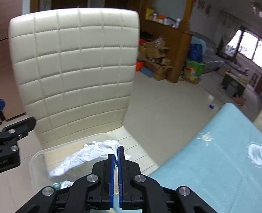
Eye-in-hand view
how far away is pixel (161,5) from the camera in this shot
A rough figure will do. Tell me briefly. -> The camera sees pixel (161,5) at a depth of 2.0 m.
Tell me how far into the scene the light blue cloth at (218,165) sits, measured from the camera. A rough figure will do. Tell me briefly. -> Measured from the camera, the light blue cloth at (218,165) is 0.2 m away.
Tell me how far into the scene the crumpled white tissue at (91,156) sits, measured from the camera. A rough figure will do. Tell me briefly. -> The crumpled white tissue at (91,156) lies at roughly 0.1 m from the camera.
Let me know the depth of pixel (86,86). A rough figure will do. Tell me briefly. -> The camera sees pixel (86,86) at a depth of 0.4 m.
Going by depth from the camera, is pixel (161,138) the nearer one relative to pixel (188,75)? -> Yes
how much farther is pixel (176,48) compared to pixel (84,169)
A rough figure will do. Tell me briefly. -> The depth gap between pixel (84,169) and the farther pixel (176,48) is 1.8 m.
